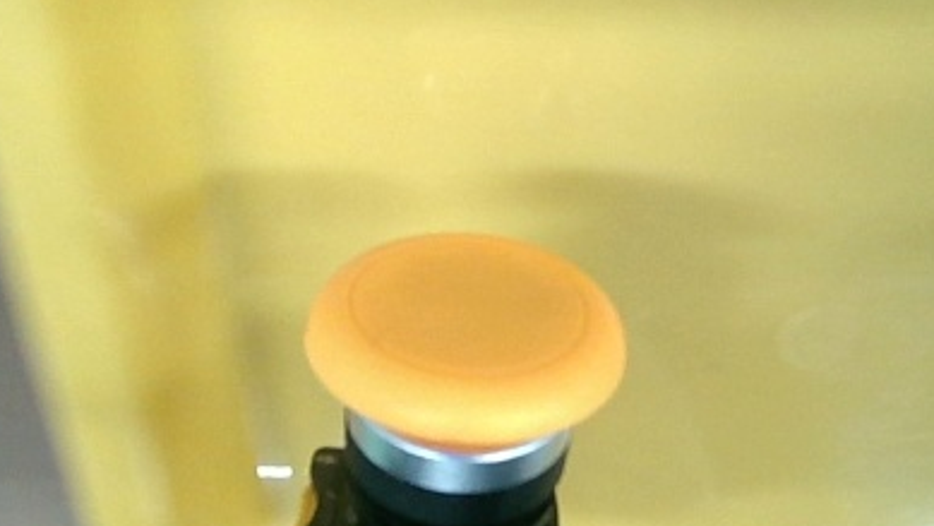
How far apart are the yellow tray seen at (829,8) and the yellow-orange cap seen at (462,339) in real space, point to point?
Best guess: 86 mm.

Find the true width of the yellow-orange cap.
Something like 41 mm.

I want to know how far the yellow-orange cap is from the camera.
It's roughly 117 mm from the lens.

